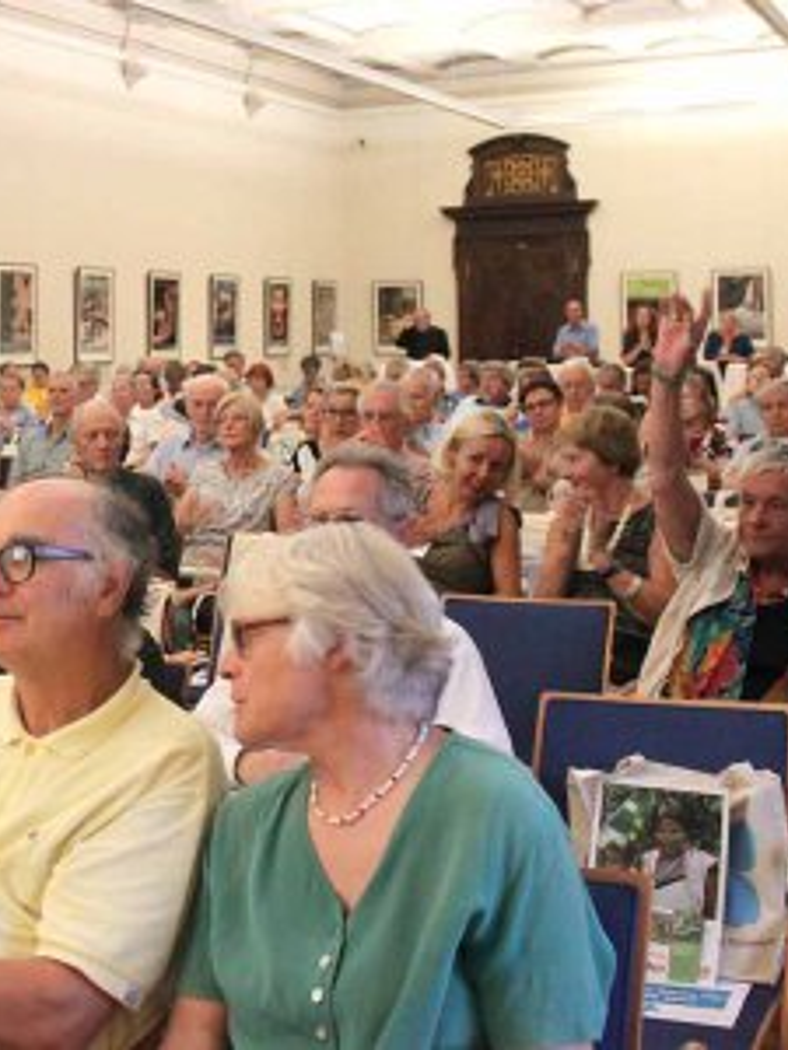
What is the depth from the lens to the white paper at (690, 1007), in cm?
315.0
